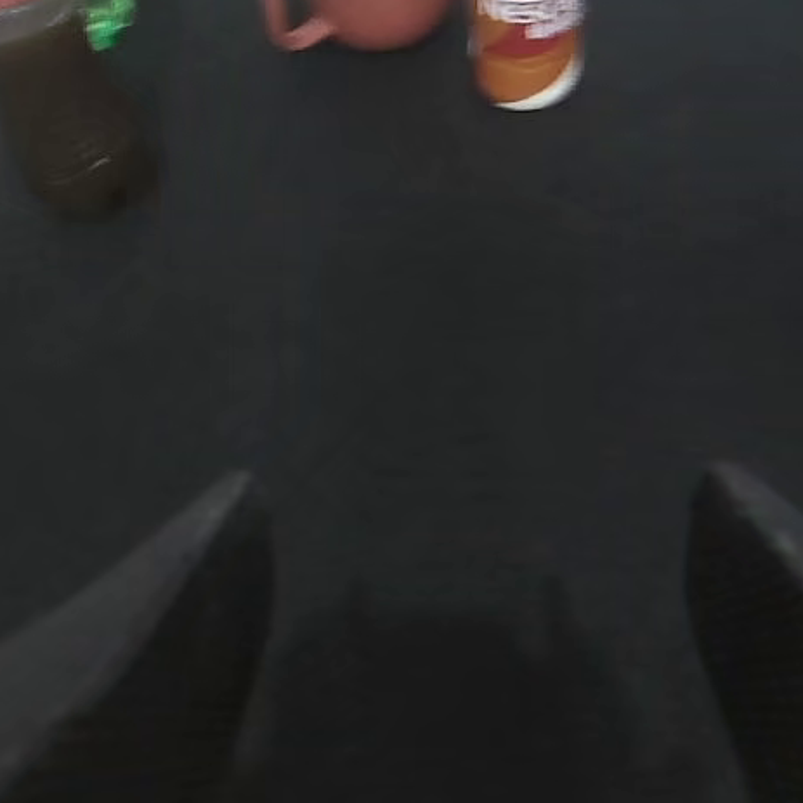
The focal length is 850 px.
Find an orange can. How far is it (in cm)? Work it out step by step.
Location: (526, 37)
Endpoints: (469, 41), (581, 41)
Span in pixels = 581 − 469 = 112 px
Physical span ≈ 5.2 cm
Depth = focal length × physical span / span in pixels = 850 × 5.2 / 112 = 39.5 cm
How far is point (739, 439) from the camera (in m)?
0.298
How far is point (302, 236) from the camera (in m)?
0.364
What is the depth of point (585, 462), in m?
0.296
